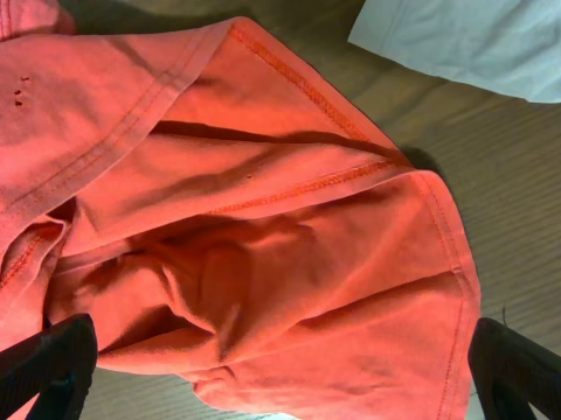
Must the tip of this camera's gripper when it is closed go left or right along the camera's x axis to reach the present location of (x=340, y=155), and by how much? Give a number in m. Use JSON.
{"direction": "right", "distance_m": 0.033}

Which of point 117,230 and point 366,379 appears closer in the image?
point 117,230

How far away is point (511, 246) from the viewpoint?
8.61 inches

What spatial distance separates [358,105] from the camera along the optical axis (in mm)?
219

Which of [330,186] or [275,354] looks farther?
[275,354]

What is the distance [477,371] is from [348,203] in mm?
134

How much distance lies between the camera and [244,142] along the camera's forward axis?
217mm

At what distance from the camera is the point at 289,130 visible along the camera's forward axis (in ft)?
0.722

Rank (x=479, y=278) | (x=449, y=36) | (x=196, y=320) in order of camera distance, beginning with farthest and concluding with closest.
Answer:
1. (x=479, y=278)
2. (x=449, y=36)
3. (x=196, y=320)

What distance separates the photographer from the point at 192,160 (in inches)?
8.22

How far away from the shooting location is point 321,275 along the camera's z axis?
20.8 centimetres

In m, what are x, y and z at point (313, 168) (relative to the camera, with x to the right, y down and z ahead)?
(0.019, -0.023, 0.214)

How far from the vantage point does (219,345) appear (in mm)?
180

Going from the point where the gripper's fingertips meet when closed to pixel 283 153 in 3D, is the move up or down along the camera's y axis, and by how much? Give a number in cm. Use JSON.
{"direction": "up", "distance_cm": 6.6}

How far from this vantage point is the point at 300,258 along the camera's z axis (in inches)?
8.36

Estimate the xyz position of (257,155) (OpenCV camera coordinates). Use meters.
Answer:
(-0.013, -0.031, 0.214)

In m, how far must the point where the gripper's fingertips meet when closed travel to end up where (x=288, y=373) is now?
0.167

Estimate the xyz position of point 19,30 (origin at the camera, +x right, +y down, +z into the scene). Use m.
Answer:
(-0.131, -0.090, 0.188)

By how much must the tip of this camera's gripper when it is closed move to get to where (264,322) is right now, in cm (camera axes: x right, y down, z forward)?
(-0.8, 2.2, 9.6)

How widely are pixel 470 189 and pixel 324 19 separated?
0.423ft

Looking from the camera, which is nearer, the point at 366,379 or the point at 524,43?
the point at 524,43

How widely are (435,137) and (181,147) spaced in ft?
0.470

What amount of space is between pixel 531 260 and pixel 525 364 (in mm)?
174

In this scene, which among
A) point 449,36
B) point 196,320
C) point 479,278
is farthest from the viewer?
point 479,278

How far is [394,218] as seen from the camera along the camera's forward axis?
8.51 inches

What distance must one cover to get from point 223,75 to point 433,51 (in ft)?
0.383
